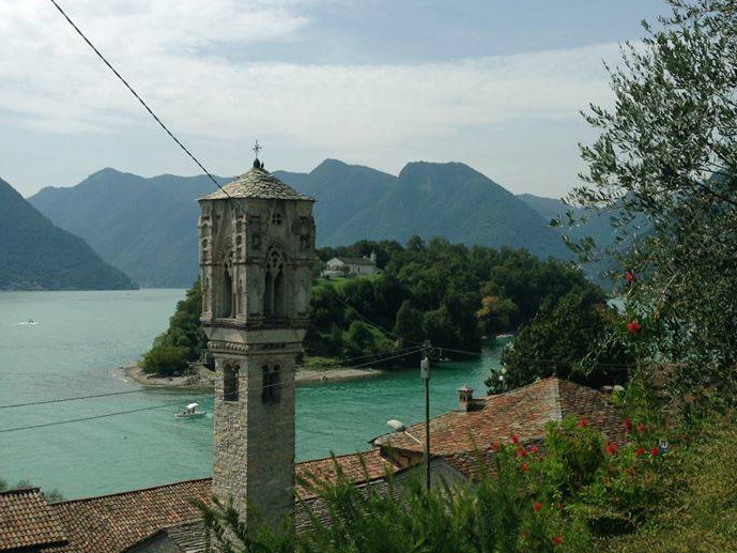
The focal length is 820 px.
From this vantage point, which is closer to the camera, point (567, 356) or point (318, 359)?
point (567, 356)

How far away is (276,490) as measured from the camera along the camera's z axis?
45.8 ft

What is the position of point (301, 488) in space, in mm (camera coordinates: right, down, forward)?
(-1198, 3766, 14653)

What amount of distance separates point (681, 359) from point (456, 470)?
9.00 m

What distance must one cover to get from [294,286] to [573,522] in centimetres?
964

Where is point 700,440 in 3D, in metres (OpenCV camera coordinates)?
(2.29, 1.13, 5.65)

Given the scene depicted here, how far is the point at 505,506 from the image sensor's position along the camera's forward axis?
5607mm

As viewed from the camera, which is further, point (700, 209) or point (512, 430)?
point (512, 430)

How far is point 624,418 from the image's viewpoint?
7.21 meters

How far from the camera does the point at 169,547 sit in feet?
56.5

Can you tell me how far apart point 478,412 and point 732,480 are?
764 inches

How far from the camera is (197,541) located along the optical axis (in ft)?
53.7

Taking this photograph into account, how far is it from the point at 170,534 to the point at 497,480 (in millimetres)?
12429

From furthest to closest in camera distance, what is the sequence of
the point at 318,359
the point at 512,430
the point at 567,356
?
the point at 318,359, the point at 567,356, the point at 512,430

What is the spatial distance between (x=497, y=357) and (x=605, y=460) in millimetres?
61583

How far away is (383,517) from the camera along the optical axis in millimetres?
5359

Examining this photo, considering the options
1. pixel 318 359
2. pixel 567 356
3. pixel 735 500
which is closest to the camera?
pixel 735 500

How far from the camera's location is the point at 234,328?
14.6 meters

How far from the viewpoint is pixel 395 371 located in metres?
63.3

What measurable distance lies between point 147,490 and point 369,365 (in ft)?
141

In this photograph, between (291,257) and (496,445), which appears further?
(291,257)

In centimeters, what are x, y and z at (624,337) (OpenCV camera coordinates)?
(232, 55, 745)

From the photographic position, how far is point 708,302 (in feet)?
23.9
